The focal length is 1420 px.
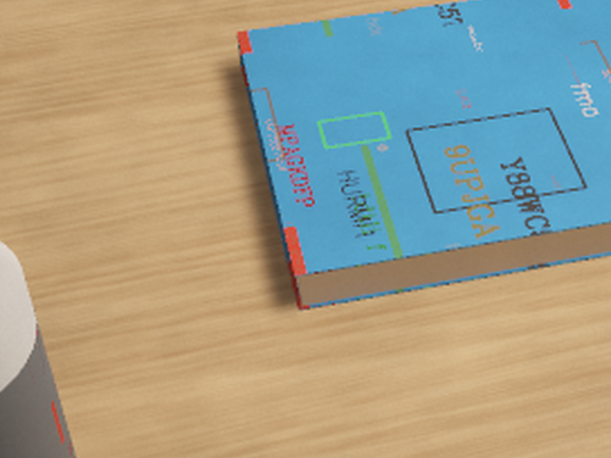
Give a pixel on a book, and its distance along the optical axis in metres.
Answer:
(524, 135), 0.603 metres

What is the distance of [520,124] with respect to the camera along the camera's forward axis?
0.609 metres

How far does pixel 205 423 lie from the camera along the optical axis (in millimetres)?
531

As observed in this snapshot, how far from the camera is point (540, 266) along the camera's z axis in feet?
1.887

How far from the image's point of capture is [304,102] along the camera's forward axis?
62.7 centimetres

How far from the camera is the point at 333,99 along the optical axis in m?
0.627
